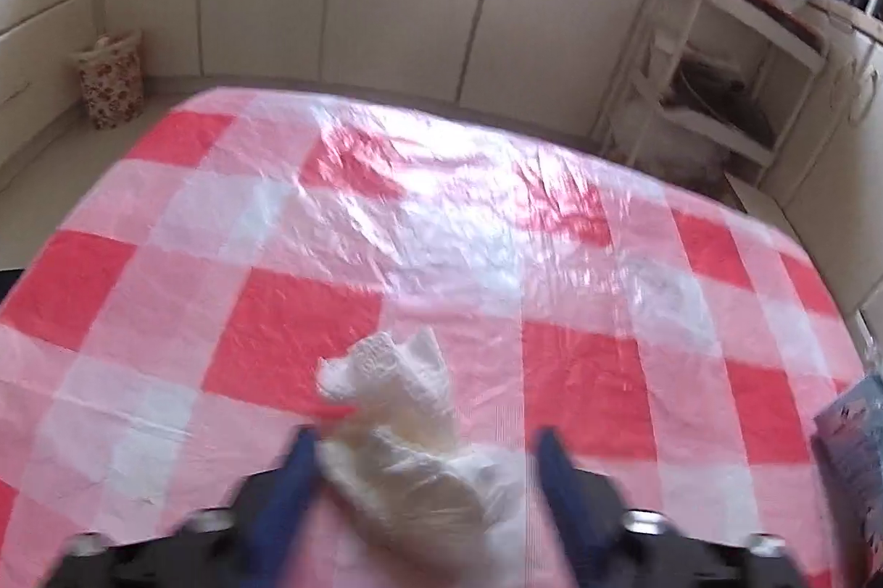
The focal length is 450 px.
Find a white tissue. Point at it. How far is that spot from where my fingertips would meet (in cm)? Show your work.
Where the fingertips would meet: pixel (421, 437), depth ≈ 13.1 cm
White tissue: pixel (399, 463), depth ≈ 10.9 cm
Forward = object depth − fingertip depth = 10.9 − 13.1 = -2.2 cm
Right of the fingertips ≈ -0.6 cm
Down from the fingertips ≈ 0.1 cm
Total distance = √(forward² + right² + down²) = √((-2.2)² + (-0.6)² + 0.1²) = 2.3 cm
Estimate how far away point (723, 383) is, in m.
0.171
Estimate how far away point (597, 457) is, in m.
0.141
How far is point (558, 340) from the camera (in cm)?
17.0
